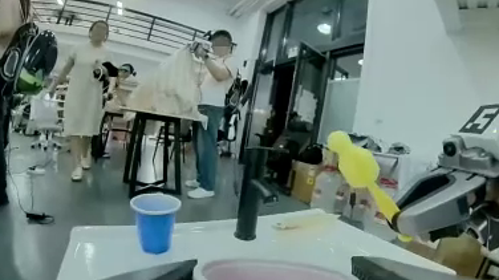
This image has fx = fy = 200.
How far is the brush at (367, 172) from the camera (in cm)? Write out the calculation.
True size ≈ 3.0 cm
Endpoints: (350, 186), (378, 165)
Size in pixels = sqrt((378 - 350)^2 + (186 - 165)^2) = 35 px
Distance = focal length * true size / size in pixels = 200 * 3.0 / 35 = 17.1 cm
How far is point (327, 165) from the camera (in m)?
2.353
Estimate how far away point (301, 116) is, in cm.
347.0
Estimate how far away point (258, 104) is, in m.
4.462
